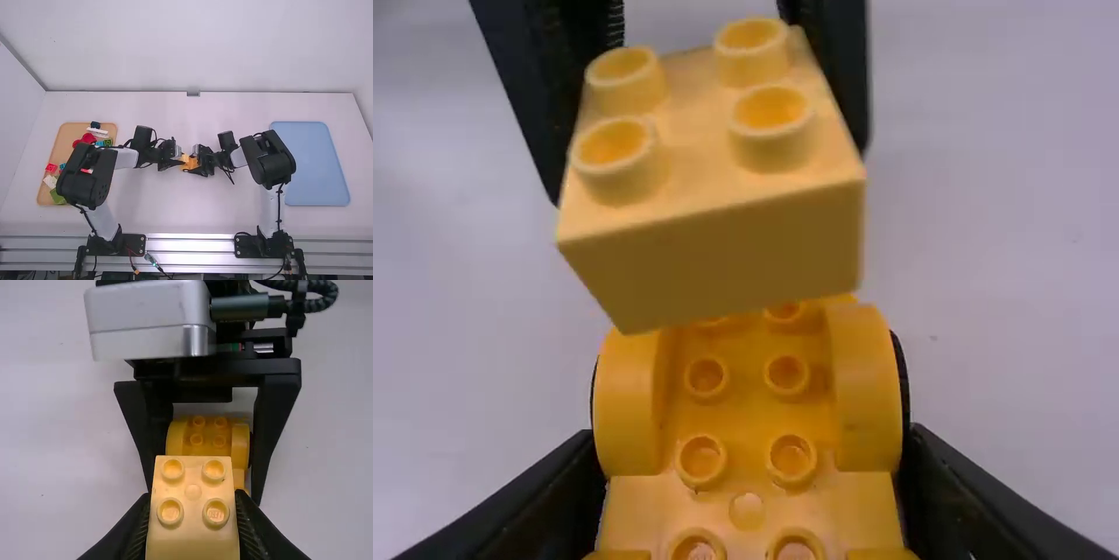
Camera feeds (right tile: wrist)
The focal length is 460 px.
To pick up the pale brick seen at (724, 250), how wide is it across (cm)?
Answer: 3.1 cm.
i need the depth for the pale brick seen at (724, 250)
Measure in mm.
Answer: 49 mm.
